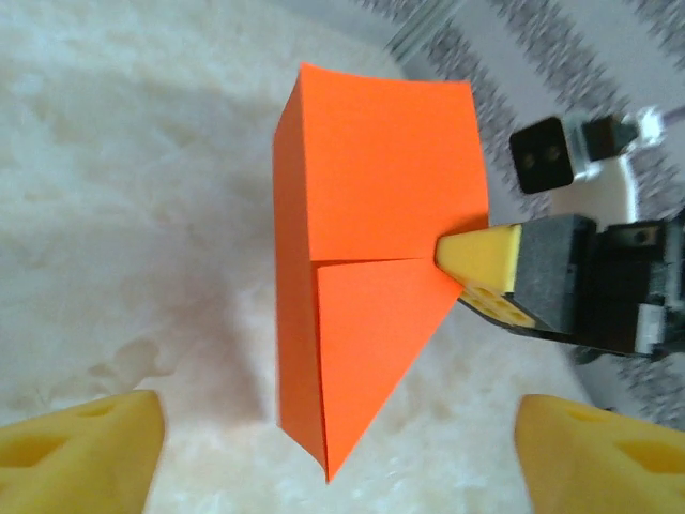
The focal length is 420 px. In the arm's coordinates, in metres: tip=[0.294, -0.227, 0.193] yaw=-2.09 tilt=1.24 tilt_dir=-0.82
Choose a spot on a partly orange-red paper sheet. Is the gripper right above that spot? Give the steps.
Partly orange-red paper sheet: pixel (379, 166)
Spot straight below the gripper: (100, 507)
Gap right in the picture ≈ 0.041 m
Gap up in the picture ≈ 0.134 m
Picture right, in the arm's axes = (cos(yaw), sin(yaw)) = (cos(-2.09), sin(-2.09)) = (-0.496, -0.868)
Picture up, in the arm's axes = (-sin(yaw), cos(yaw)) = (0.868, -0.496)
Move = gap right × picture right + gap up × picture up = 0.041 × (-0.496, -0.868) + 0.134 × (0.868, -0.496) = (0.096, -0.102) m
New position = tip + move = (0.294, -0.227) + (0.096, -0.102) = (0.390, -0.329) m
Distance to move = √(0.096² + (-0.102)²) = 0.140 m
Lined up (within 0.02 m)? 0.140 ≥ 0.02, so no
